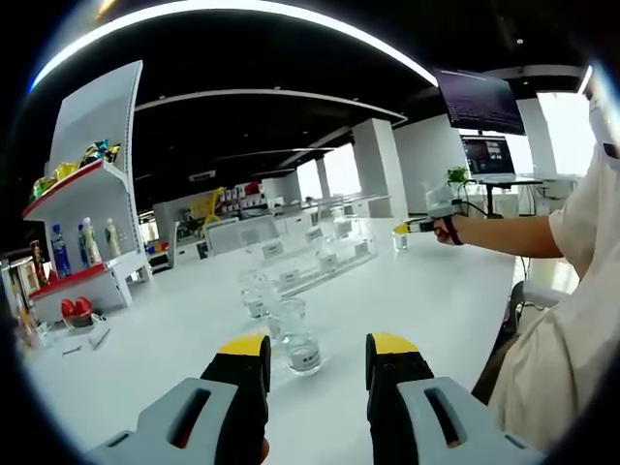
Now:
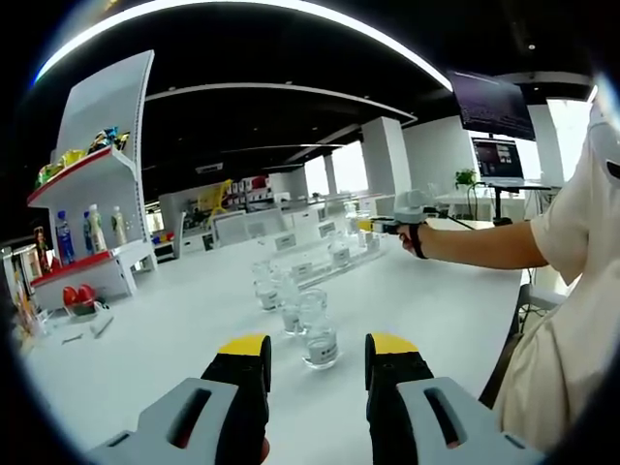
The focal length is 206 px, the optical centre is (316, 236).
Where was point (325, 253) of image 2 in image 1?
[312, 259]
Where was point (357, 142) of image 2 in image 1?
[349, 145]
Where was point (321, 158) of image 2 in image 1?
[313, 162]
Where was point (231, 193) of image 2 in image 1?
[224, 200]
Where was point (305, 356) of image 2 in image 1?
[289, 364]
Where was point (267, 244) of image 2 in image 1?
[255, 253]
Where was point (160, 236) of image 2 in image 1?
[155, 246]
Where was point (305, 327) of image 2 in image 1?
[286, 336]
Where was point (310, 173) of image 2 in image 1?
[303, 178]
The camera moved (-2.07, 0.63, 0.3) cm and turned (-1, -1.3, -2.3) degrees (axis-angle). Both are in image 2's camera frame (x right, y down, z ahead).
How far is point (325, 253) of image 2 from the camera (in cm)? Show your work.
In image 1: (312, 259)
Lens distortion: small
Corrected for the turn = (312, 259) rotated by (1, 1.3, 2.3) degrees = (316, 255)
Shift in x = 316 - 325 = -9 px, too small to triangulate
Estimated depth ≈ 48.7 cm
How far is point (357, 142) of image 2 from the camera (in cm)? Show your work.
In image 1: (349, 145)
Lens distortion: too large to triangulate
Estimated depth ≈ 496.1 cm
